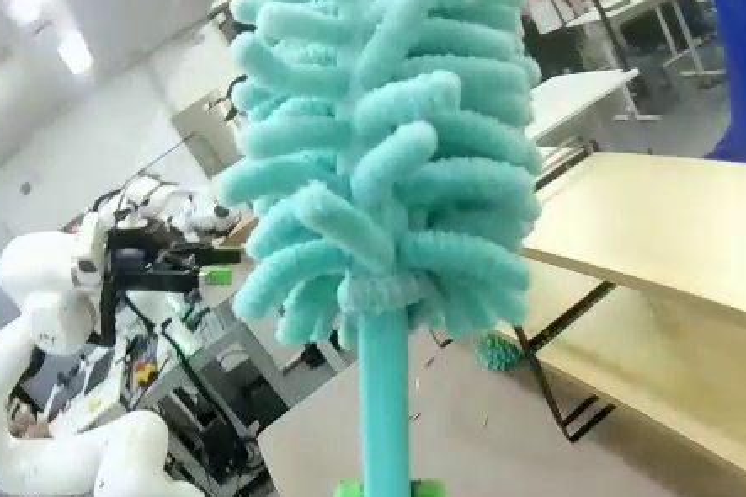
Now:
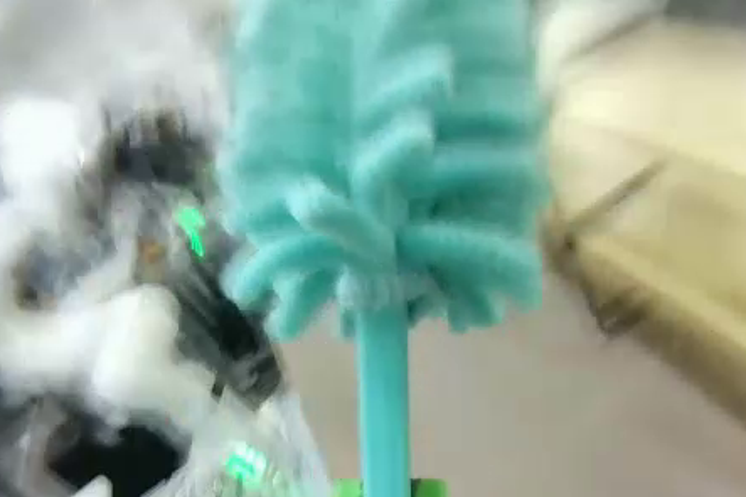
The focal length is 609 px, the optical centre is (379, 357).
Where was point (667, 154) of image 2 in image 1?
[606, 275]
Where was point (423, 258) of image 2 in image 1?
moved
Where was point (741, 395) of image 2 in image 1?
[700, 486]
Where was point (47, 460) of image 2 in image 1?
out of view
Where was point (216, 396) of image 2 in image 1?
out of view
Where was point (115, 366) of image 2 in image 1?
[109, 485]
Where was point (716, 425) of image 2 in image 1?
out of view
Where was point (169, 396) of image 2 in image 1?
out of view
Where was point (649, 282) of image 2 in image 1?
[604, 391]
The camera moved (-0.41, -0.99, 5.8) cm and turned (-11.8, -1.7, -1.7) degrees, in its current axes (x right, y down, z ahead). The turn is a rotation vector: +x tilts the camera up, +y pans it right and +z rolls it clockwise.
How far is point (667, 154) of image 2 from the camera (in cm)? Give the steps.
In image 1: (606, 275)
Lens distortion: too large to triangulate
Depth ≈ 40.1 cm
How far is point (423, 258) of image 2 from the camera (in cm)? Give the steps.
In image 1: it moved, so can't triangulate
Depth ≈ 12.4 cm
